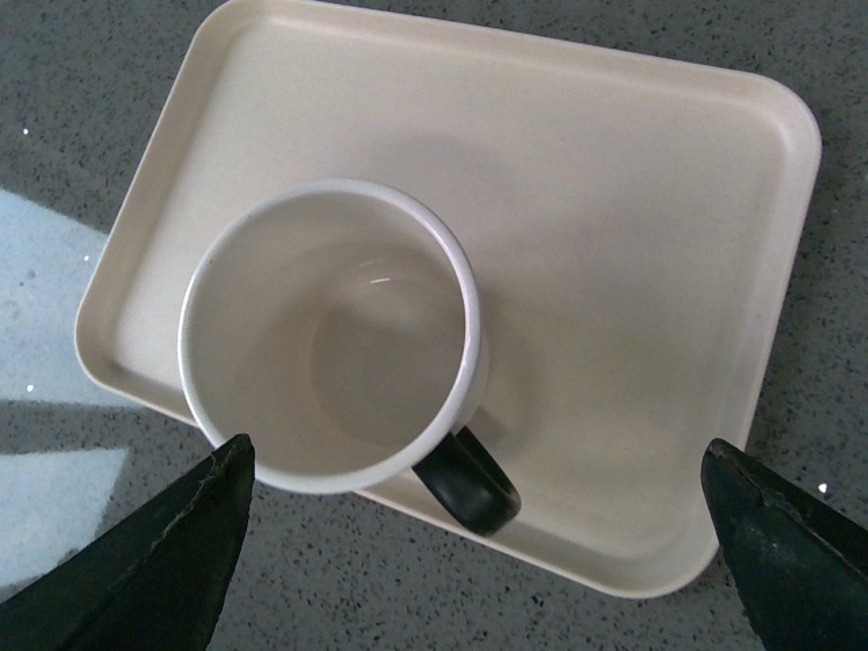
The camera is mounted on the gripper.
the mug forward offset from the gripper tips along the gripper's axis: 13.8 cm
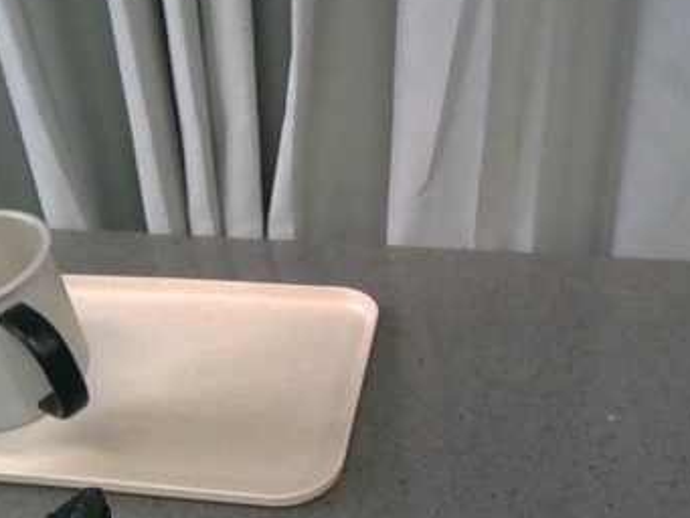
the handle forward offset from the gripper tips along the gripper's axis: 27.5 cm
